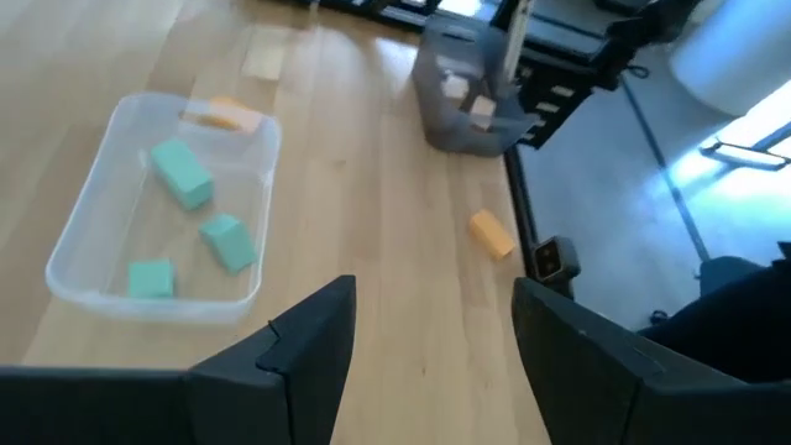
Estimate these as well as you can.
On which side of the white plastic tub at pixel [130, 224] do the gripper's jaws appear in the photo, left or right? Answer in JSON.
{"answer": "right"}
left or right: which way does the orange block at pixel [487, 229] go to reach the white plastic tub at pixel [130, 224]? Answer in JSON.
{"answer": "left"}
